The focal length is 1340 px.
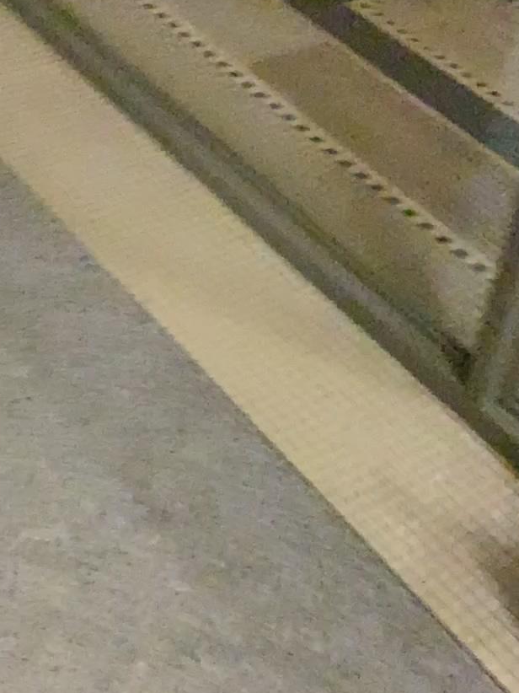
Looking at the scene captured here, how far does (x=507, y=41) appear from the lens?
281cm

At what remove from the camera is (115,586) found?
5.31 feet

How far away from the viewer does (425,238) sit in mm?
2267

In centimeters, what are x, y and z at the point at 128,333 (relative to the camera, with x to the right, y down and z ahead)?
(-19, -2, 196)

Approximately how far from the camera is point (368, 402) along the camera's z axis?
75.3 inches

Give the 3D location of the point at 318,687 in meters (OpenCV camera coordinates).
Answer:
(0.07, 0.39, 1.55)

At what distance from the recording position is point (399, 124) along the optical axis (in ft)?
8.20

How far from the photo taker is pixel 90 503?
1.71 metres

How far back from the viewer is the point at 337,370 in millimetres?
1958

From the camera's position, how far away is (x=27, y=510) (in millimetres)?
1686

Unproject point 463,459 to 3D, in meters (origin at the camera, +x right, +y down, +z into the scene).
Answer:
(0.28, 0.16, 1.86)

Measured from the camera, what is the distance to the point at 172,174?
7.52 feet
